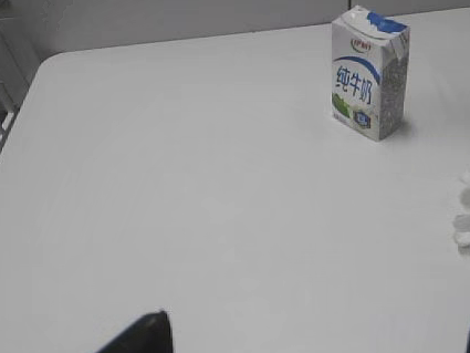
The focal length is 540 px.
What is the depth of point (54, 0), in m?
0.63
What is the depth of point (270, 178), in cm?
49.1
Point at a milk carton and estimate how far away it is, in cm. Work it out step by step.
Position in the image: (369, 43)
Opposite edges: (370, 11), (370, 137)
Size in pixels = 137 - 11 = 126 px
True size ≈ 11.1 cm
Distance = focal length · true size / size in pixels = 540 · 11.1 / 126 = 47.6 cm
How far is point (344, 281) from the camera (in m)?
0.41
